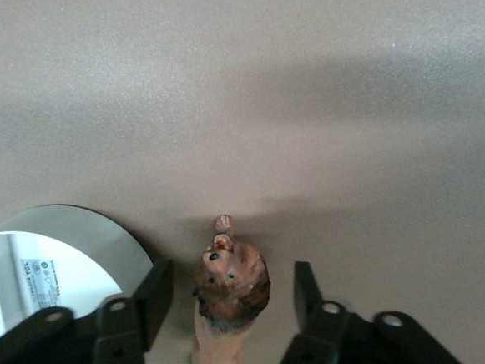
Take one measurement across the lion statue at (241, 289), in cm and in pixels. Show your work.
Real size ≈ 3.0 cm
Edges: (196, 288), (270, 291)
Apparent size = √((270 − 196)² + (291 − 288)²) = 74 px
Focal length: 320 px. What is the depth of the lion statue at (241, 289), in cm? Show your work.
Distance from the camera = focal length × real size ÷ apparent size = 320 × 3.0 ÷ 74 = 13.0 cm
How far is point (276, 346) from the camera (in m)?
0.21
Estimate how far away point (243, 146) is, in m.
0.18
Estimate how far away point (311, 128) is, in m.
0.17
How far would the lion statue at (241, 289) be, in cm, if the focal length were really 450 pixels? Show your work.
Distance from the camera = focal length × real size ÷ apparent size = 450 × 3.0 ÷ 74 = 18.2 cm
